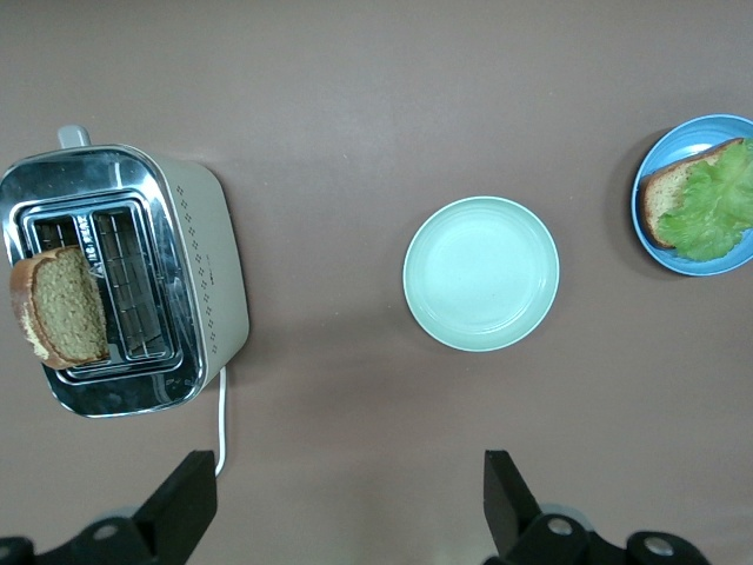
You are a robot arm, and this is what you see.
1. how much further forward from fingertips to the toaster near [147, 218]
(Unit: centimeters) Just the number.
24.6
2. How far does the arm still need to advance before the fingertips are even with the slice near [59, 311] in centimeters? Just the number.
22.8
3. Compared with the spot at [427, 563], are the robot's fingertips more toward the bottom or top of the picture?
Top.
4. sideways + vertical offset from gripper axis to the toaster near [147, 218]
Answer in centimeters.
19.6 left, 10.2 up
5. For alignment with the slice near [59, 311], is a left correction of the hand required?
Yes.
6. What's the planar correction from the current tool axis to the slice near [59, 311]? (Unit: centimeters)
26.7 left, 2.2 up
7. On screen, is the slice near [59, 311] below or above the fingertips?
Above.
